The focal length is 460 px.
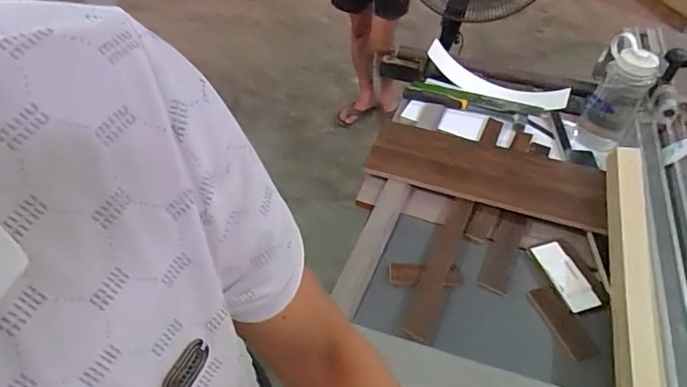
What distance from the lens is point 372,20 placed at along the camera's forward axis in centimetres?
201.7

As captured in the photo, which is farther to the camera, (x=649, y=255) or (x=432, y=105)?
(x=432, y=105)

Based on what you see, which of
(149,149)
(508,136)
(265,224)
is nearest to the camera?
(149,149)

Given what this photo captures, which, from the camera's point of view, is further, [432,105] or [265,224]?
[432,105]

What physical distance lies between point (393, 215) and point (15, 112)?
71.7 centimetres

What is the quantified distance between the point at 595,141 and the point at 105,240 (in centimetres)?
99.0

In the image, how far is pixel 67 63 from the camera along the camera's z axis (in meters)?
0.194

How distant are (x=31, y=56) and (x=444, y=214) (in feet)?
2.410

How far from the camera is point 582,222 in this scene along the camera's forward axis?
800mm

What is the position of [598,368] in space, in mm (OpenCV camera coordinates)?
(357, 244, 647)

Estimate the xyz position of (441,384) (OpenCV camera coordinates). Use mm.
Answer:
(129, 252, 610)

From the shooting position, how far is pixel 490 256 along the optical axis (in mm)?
783

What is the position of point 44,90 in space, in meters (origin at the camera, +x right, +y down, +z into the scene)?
(-0.121, -0.042, 0.187)

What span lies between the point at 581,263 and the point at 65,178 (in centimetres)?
77.8

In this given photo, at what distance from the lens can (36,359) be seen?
0.185 meters

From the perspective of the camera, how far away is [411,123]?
1014mm

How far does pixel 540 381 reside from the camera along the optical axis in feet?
2.028

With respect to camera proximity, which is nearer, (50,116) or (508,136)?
(50,116)

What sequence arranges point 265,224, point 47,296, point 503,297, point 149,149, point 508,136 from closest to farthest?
point 47,296 → point 149,149 → point 265,224 → point 503,297 → point 508,136

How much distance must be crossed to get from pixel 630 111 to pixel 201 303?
0.952 meters

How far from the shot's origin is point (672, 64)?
0.858 meters

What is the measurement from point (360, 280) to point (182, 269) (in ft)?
1.767

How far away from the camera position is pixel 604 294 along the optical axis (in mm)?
722
